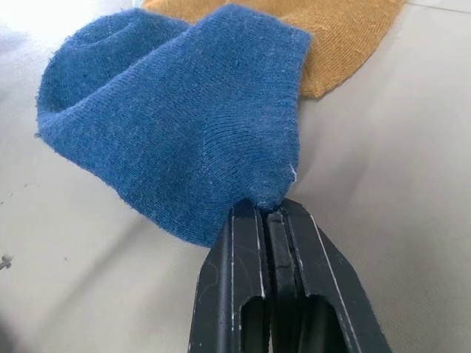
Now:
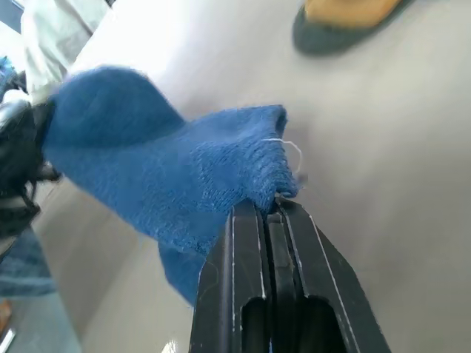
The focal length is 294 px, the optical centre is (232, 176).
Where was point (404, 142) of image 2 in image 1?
[126, 273]
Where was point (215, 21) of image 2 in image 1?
[41, 36]
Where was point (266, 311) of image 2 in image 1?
on the gripper
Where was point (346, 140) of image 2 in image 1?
[77, 248]
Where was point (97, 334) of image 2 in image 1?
out of view
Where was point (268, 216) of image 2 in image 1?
on the gripper
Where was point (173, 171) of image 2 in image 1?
moved
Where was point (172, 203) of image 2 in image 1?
moved
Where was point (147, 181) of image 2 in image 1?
moved
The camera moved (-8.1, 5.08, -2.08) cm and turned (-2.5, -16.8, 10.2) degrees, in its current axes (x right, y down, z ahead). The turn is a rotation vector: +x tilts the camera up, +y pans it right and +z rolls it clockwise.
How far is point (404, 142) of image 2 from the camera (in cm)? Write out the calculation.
Same point in image 1: (126, 273)
Lens distortion: small
With the camera's turn undone = (126, 273) rotated by (2.5, 16.8, -10.2) degrees = (233, 263)
Shift in x = 233 − 404 = -171 px
Pixels from centre = 233 − 232 = 1 px
Depth = (focal length × move right − pixels from centre × move ahead) / shift = (294 × (-8.1) − 1 × (-2.08)) / (-171) = (-2381.4 − (-2.08)) / (-171) = -2379.32 / (-171) = 13.9 cm
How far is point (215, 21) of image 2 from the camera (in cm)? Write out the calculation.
Same point in image 1: (41, 36)
Lens distortion: small
With the camera's turn undone = (41, 36) rotated by (2.5, 16.8, -10.2) degrees = (125, 65)
Shift in x = 125 − 215 = -90 px
Pixels from centre = 125 − 232 = -107 px
Depth = (focal length × move right − pixels from centre × move ahead) / shift = (294 × (-8.1) − (-107) × (-2.08)) / (-90) = (-2381.4 − 222.56) / (-90) = -2603.96 / (-90) = 28.9 cm
